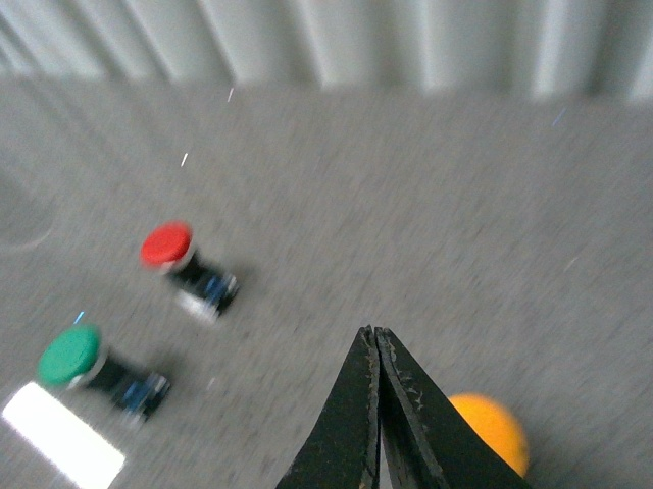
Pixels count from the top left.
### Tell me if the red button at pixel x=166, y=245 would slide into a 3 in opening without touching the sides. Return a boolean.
True

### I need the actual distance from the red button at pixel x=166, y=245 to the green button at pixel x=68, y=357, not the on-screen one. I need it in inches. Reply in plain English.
The actual distance between the red button at pixel x=166, y=245 and the green button at pixel x=68, y=357 is close to 3.6 in.

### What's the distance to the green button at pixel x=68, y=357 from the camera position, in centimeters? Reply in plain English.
The camera sees the green button at pixel x=68, y=357 at a depth of 24.0 cm.

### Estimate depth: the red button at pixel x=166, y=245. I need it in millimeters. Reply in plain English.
From the viewpoint of this photo, the red button at pixel x=166, y=245 is 283 mm away.

